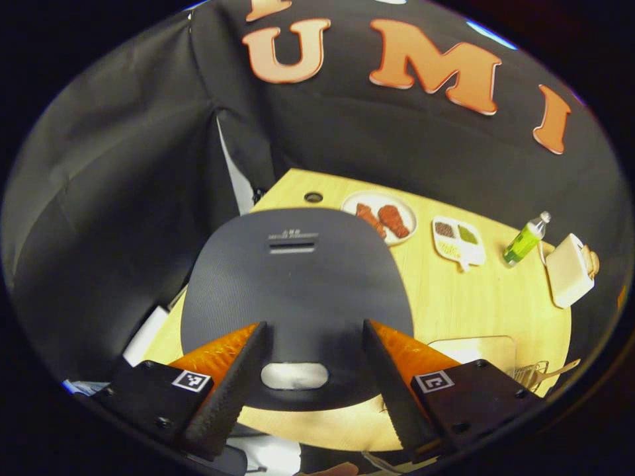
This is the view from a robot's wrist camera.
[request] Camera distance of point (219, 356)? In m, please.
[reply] 0.091
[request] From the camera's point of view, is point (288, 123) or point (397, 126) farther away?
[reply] point (288, 123)
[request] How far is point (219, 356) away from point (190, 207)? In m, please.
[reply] 0.956
